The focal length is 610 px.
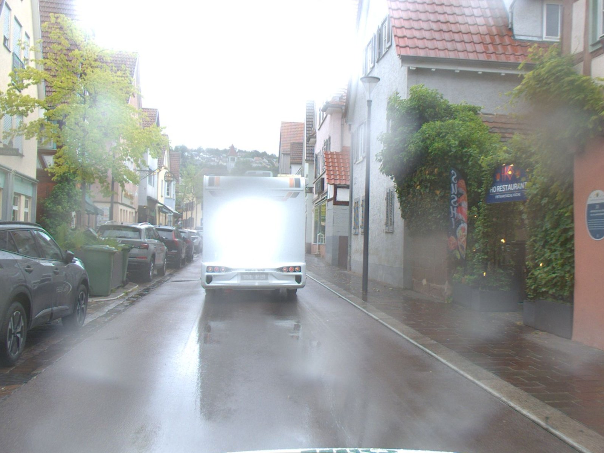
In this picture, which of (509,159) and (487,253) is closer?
(509,159)

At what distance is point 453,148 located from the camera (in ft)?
40.8

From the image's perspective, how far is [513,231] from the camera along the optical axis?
11.6m

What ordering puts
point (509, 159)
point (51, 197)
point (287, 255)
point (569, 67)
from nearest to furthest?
point (569, 67) < point (509, 159) < point (287, 255) < point (51, 197)

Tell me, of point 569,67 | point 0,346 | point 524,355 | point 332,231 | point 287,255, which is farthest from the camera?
point 332,231

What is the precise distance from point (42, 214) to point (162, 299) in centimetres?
1371

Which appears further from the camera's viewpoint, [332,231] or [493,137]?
[332,231]

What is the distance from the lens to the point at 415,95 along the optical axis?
13937 millimetres

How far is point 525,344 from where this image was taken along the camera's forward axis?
26.8 feet

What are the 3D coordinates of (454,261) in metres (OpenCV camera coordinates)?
(3.24, 0.70, 12.84)

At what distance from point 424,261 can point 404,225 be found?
75.3 inches

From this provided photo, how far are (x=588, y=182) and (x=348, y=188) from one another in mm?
19921

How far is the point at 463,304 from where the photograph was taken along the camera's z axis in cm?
1242

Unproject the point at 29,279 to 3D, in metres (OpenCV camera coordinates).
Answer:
(-2.91, 0.54, 6.59)

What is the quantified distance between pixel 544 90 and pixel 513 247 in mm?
3895

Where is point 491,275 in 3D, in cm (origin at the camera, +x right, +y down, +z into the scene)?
(365, 90, 1166)

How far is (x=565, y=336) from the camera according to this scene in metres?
8.84

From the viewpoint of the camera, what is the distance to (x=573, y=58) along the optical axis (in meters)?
8.24

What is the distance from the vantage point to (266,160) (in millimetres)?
12846

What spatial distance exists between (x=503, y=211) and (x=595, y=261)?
3433 mm

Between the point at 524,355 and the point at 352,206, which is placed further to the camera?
the point at 352,206

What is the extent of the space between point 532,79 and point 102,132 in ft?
33.9

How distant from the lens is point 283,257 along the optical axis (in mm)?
12881
